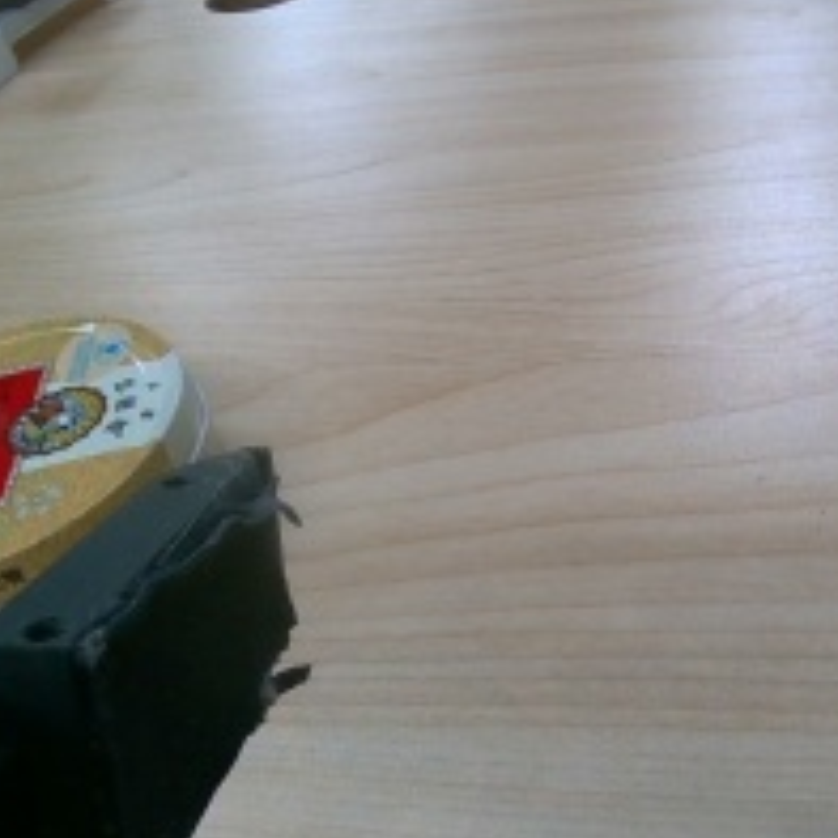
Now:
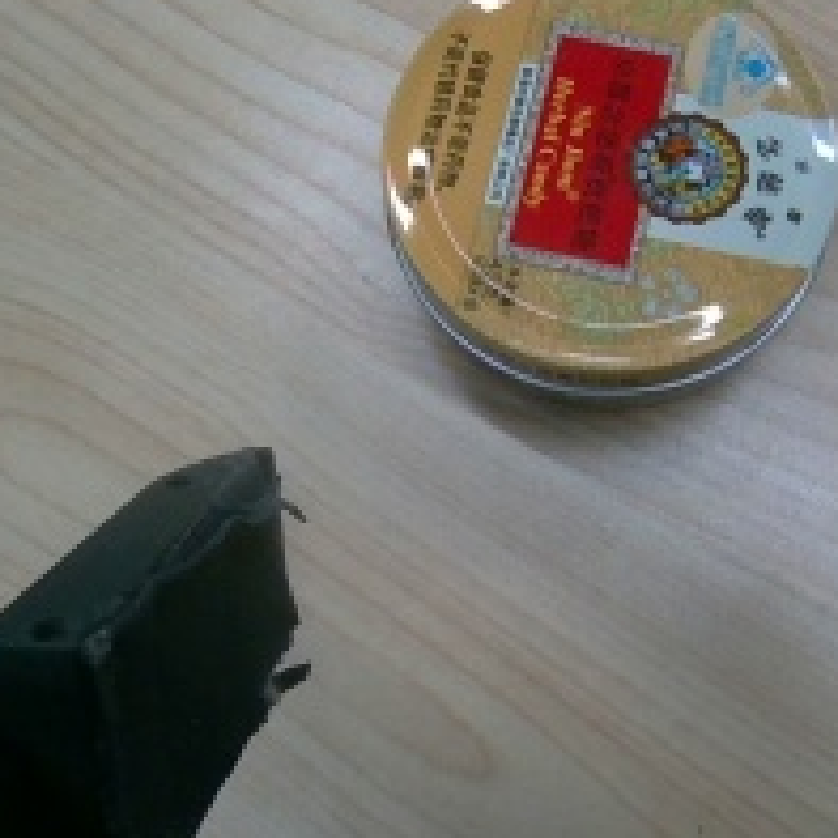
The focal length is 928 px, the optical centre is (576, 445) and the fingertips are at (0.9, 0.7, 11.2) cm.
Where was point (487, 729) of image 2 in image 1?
out of view
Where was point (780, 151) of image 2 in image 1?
[134, 383]
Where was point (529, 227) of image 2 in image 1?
out of view
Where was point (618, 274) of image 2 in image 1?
out of view
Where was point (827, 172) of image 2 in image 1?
[172, 379]
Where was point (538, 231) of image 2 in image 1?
out of view
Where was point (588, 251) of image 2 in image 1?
out of view
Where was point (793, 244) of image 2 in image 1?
[147, 430]
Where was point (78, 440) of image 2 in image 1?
out of view
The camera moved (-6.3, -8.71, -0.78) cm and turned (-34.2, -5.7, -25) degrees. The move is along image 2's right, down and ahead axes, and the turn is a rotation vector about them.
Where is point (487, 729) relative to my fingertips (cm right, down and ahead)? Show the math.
Match in image 1: out of view, so can't triangulate
Estimated depth ≈ 14.3 cm
Right of the camera = (x − centre x) × depth ÷ focal length = (487 − 576) × 14.3 ÷ 928 = -1.4 cm
Down from the camera = (y − centre y) × depth ÷ focal length = (729 − 445) × 14.3 ÷ 928 = 4.4 cm
From the fingertips = (right, down, depth) − fingertips = (-1.4, 4.4, 14.3) − (0.9, 0.7, 11.2) = (-2.3, 3.7, 3.1) cm
Between the fingers? no
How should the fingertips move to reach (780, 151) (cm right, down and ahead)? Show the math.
Match in image 1: (134, 383)
Lens distortion: small
Corrected for the turn = (134, 383) rotated by (34.2, 5.7, 25) degrees = (346, -486)
Parallax in y = -486 − 151 = -637 px
Pixels from centre = -486 − 445 = -931 px
Depth = (focal length × move down − pixels from centre × move ahead) ÷ parallax = (928 × (-8.71) − (-931) × (-0.78)) ÷ (-637) = (-8082.88 − 726.18) ÷ (-637) = -8809.06 ÷ (-637) = 13.8 cm
Right of the camera = (x − centre x) × depth ÷ focal length = (780 − 576) × 13.8 ÷ 928 = 3.0 cm
Down from the camera = (y − centre y) × depth ÷ focal length = (151 − 445) × 13.8 ÷ 928 = -4.4 cm
From the fingertips = (right, down, depth) − fingertips = (3.0, -4.4, 13.8) − (0.9, 0.7, 11.2) = (2.1, -5.1, 2.6) cm
Between the fingers? no
